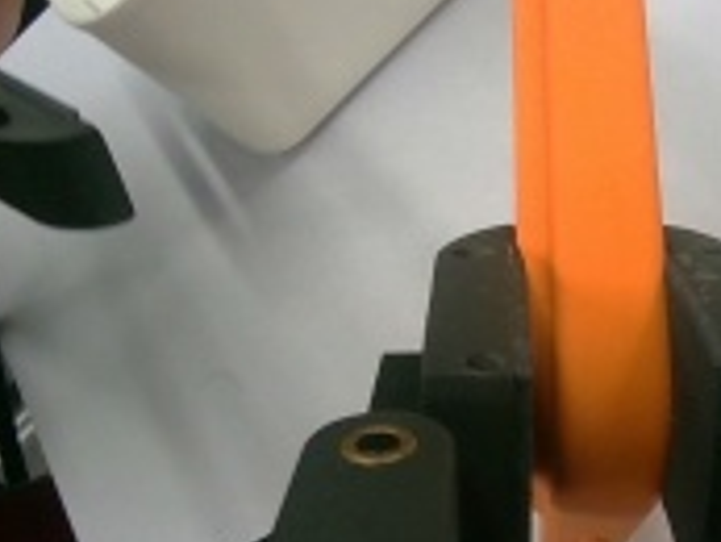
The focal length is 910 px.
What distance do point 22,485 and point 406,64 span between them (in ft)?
0.885

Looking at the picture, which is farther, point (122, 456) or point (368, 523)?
point (122, 456)

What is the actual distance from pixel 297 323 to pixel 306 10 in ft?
0.359

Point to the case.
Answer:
(589, 218)

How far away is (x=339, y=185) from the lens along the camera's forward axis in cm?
35.2

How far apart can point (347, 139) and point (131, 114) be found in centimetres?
13.5

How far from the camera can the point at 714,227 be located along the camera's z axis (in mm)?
256

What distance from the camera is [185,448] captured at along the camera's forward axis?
0.339 metres

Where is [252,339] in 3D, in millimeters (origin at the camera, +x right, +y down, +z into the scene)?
(-38, 26, 344)

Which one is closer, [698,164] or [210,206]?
[698,164]

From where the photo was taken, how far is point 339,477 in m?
0.071

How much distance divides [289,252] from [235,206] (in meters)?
0.042

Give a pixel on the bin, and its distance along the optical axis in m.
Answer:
[306, 14], 0.330 m

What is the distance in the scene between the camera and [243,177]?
0.385 m

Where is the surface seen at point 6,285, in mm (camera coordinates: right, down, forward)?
(-159, 8, 449)

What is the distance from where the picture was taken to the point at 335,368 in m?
0.314

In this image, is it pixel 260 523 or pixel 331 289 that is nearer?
pixel 260 523

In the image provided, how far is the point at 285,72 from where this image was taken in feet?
1.118

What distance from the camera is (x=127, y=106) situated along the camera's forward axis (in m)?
0.454
